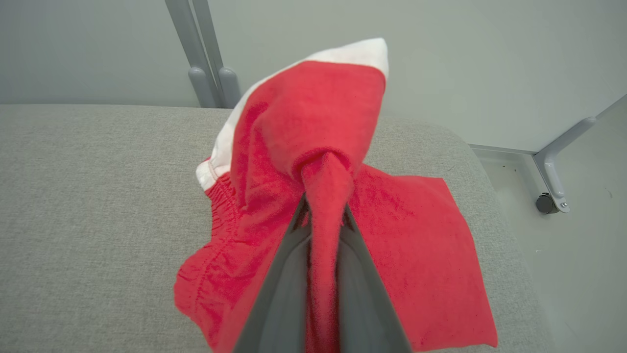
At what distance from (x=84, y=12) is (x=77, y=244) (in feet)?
1.53

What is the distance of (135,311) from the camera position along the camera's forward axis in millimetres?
186

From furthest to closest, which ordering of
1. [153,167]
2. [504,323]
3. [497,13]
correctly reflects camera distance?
[497,13] → [153,167] → [504,323]

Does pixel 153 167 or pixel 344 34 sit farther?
pixel 344 34

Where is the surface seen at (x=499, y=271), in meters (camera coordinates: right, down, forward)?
(0.184, 0.096, 0.235)

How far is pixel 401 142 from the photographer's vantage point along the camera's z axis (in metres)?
0.33

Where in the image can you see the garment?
(421, 245)

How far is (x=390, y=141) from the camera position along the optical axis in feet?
1.08

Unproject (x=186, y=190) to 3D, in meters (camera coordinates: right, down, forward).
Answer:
(-0.130, 0.017, 0.248)

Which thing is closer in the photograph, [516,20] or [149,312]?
[149,312]

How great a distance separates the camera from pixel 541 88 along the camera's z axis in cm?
56.2

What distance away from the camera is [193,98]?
603 mm

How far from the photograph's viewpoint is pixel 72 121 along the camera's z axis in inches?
11.30

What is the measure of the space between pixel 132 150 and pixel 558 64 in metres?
0.81

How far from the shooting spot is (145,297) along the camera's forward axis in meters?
0.19

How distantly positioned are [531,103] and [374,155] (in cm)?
58.1

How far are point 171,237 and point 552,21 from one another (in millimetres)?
713

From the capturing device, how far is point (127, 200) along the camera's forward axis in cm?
23.4

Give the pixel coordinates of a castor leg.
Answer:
(551, 196)
